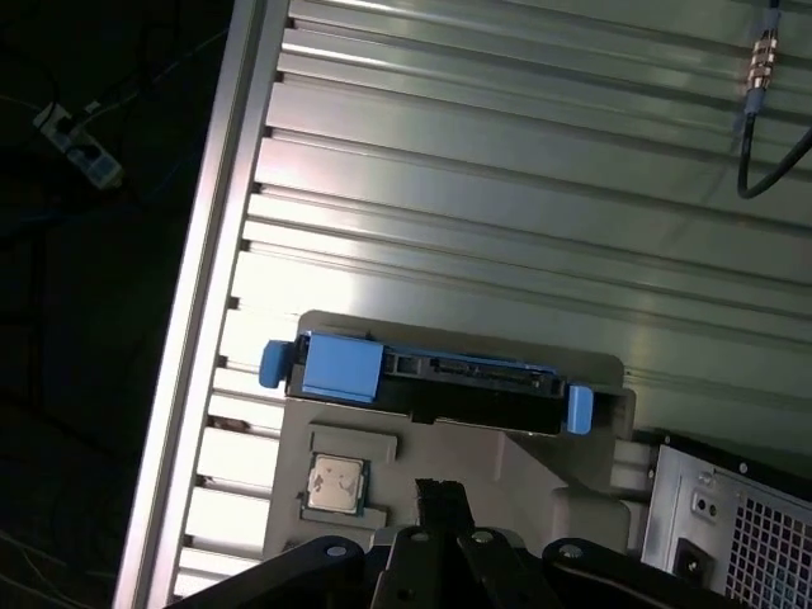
How wide does the hand have to open to take the processor chip? I need it in metres. Answer: 0.036
What's the camera's distance to the processor chip? I need it in metres. Answer: 0.314
